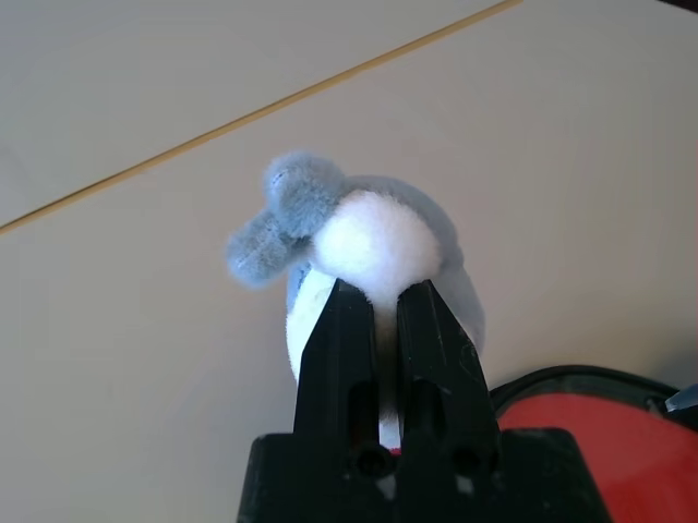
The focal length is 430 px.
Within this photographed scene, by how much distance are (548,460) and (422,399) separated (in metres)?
0.027

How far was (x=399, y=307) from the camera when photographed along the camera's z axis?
0.104 m

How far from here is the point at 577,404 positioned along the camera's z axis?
0.709 feet

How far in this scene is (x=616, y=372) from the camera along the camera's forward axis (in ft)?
0.761

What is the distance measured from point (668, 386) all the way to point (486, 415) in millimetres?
216

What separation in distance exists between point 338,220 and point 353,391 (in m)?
0.046

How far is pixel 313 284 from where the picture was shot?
4.60 inches

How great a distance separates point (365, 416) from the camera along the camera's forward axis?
0.083 meters

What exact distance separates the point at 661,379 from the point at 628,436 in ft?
0.186

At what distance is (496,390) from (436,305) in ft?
0.484

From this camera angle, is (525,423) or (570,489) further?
(525,423)

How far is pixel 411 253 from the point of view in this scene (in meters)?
0.110

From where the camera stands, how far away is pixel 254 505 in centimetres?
5.6

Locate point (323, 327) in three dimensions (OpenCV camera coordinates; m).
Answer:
(-0.006, 0.014, 0.096)

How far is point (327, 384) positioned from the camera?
8.1cm

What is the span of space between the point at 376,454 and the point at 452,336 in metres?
0.037

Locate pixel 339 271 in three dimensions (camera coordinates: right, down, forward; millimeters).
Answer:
(-2, 2, 110)

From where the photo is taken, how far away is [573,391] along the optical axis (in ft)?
0.727

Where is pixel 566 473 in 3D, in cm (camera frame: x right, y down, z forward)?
(2.9, 2.8, 5.8)
